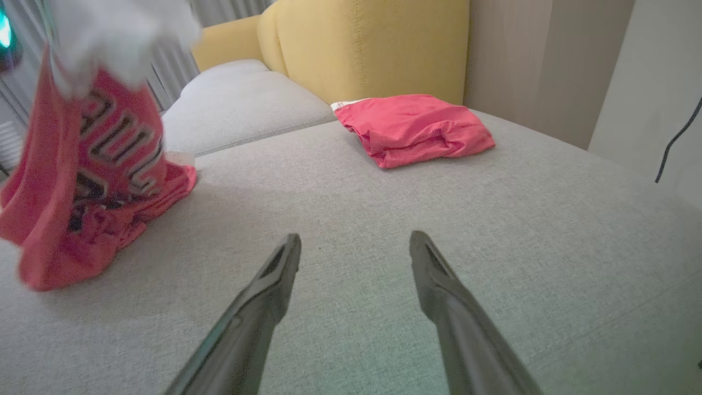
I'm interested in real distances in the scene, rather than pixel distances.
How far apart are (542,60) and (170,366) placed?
725 millimetres

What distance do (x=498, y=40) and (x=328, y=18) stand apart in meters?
0.385

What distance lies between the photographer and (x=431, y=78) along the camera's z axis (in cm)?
64.6

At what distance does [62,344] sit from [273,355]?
0.530 ft

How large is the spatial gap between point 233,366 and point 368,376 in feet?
0.381

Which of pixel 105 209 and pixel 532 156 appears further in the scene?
pixel 532 156

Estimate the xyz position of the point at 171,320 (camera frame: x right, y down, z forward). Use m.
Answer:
(-0.128, 0.072, 0.190)

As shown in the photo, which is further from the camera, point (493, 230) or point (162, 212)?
point (162, 212)

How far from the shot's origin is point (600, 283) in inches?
7.05

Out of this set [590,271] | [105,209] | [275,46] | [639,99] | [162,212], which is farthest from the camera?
[275,46]

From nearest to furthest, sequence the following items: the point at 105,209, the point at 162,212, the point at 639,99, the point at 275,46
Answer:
the point at 105,209 → the point at 162,212 → the point at 639,99 → the point at 275,46

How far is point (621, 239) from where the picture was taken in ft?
0.665

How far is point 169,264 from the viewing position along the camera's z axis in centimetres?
22.8

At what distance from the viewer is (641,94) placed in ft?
1.836

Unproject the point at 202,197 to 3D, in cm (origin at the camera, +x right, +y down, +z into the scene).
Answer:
(-16.7, -2.5, 30.3)

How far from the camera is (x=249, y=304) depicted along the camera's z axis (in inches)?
2.94

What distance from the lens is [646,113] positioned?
0.562 metres

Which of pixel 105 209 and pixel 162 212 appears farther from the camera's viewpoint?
pixel 162 212

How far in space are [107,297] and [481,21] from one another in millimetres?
804

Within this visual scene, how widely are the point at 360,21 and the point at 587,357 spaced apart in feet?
2.110

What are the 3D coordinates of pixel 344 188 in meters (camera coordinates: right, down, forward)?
(-0.008, -0.032, 0.282)

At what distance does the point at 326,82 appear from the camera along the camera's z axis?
802 mm

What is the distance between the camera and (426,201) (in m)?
0.254
